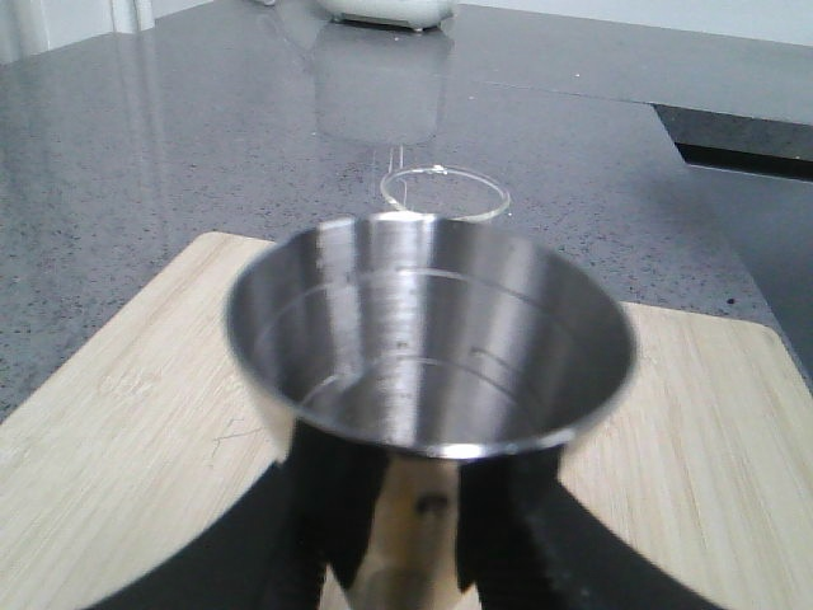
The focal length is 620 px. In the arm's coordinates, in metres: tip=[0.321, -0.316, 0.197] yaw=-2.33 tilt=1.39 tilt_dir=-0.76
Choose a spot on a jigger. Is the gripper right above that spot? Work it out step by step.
Jigger: pixel (432, 331)
Spot straight below the gripper: (405, 457)
Error right in the picture ≈ 0.002 m
Error up in the picture ≈ -0.002 m
Picture right, in the arm's axes = (cos(yaw), sin(yaw)) = (cos(-2.33), sin(-2.33)) = (-0.688, -0.725)
Picture up, in the arm's axes = (-sin(yaw), cos(yaw)) = (0.725, -0.688)
Move = error right * picture right + error up * picture up = 0.002 * (-0.688, -0.725) + (-0.002) * (0.725, -0.688) = (-0.003, 0.000) m
New position = tip + move = (0.321, -0.316) + (-0.003, 0.000) = (0.318, -0.316) m
Distance to move = sqrt((-0.003)^2 + 0.000^2) = 0.003 m
Lined up (within 0.02 m)? 0.003 < 0.02, so yes
